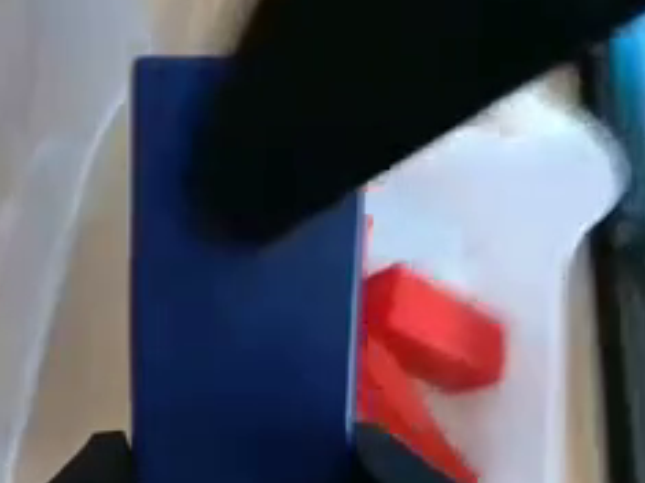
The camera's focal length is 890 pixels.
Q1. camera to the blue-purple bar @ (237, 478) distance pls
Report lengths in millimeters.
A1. 94mm

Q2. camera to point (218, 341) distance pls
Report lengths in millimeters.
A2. 92mm

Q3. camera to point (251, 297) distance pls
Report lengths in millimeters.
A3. 93mm

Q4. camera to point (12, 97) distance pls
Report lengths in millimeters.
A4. 325mm

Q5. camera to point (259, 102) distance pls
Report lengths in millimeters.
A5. 79mm

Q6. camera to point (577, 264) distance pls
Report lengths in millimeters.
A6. 500mm

